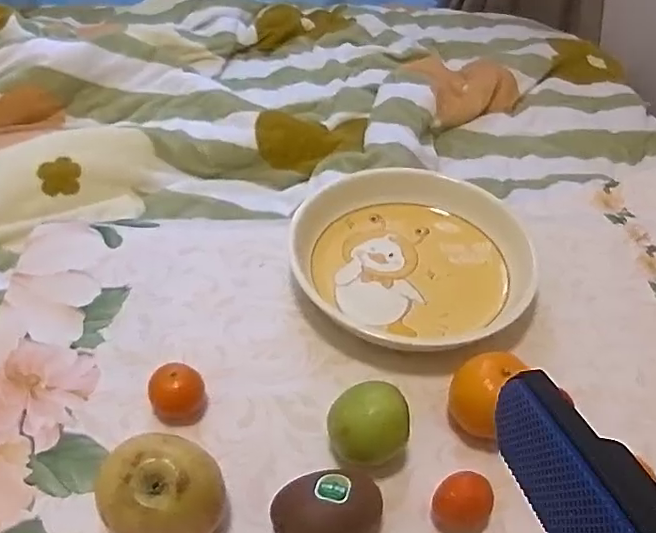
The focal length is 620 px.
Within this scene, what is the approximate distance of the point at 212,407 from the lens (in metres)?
0.402

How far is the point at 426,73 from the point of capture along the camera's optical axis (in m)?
1.056

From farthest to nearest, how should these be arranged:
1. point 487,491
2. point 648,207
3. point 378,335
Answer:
point 648,207
point 378,335
point 487,491

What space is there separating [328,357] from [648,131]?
2.870ft

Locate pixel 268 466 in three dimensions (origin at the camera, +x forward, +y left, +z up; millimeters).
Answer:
(373, 34, -126)

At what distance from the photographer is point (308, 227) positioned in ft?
1.658

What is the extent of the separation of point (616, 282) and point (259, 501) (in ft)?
1.159

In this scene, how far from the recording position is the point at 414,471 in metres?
0.375

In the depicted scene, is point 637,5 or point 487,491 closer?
point 487,491

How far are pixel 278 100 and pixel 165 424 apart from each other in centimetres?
78.9

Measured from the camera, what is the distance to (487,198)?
0.526 meters

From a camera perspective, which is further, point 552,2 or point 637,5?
point 552,2

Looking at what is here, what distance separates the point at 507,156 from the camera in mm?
984

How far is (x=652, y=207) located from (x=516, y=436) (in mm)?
565

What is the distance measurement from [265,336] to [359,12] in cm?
106.9

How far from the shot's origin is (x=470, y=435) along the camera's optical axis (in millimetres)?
396

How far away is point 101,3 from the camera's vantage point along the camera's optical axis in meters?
1.505

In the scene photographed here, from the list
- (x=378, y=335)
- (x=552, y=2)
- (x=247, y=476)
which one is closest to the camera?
(x=247, y=476)

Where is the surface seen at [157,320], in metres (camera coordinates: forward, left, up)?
(0.453, 0.128, -0.042)

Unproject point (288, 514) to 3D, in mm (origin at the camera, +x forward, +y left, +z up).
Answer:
(316, 18, -135)

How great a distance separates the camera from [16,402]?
0.385m

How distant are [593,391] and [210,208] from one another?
0.576 metres

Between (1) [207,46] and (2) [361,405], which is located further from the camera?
(1) [207,46]
